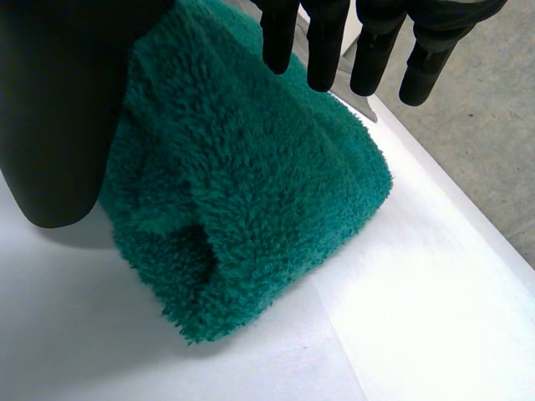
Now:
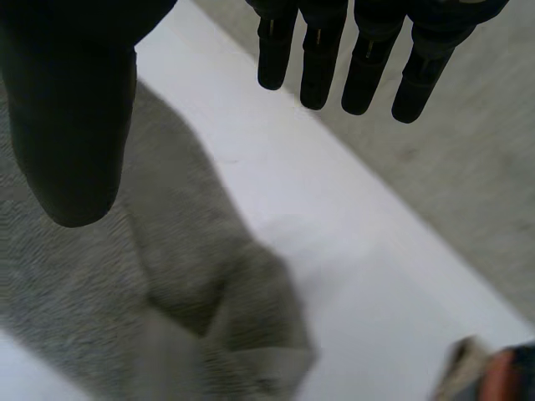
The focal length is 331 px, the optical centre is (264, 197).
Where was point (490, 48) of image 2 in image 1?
out of view
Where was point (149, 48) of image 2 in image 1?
[370, 128]
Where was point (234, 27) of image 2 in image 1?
[421, 117]
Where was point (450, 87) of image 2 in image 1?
out of view
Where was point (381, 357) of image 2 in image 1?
out of view
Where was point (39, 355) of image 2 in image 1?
out of view
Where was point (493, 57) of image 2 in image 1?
out of view
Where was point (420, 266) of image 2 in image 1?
out of view
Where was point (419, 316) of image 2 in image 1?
out of view
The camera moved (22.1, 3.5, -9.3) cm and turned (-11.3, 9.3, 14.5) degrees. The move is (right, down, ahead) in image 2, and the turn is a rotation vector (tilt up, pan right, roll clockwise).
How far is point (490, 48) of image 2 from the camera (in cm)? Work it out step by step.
In image 1: out of view, so can't triangulate
Estimated depth ~ 47.7 cm
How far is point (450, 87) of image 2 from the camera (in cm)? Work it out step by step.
In image 1: out of view, so can't triangulate
Estimated depth ~ 51.7 cm
